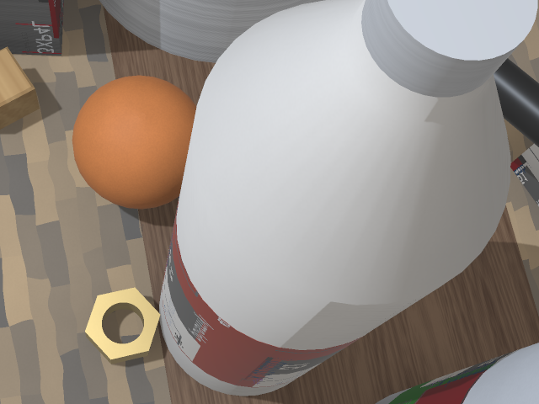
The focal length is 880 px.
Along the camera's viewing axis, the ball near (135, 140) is 40.5 cm out.
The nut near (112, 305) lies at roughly 42.8 cm from the camera.
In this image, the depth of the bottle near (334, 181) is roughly 19.7 cm.
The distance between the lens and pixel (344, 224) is 20.4 cm.
